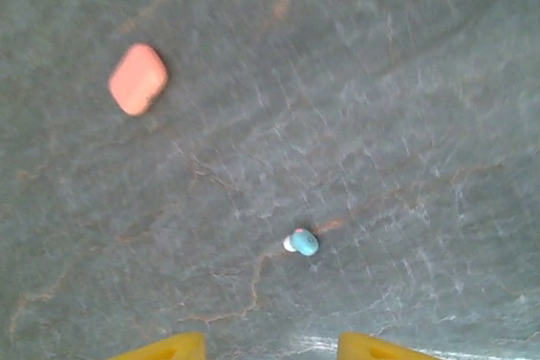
Query: If air were blown at the coral case at (x=137, y=79) from the outside inward toward the photo's middle, which way would the coral case at (x=137, y=79) be pushed, left or right?
Result: Right.
Query: Which half of the frame is the better place to drop a tool that must not touch the coral case at (x=137, y=79), left or right?
Result: Right.
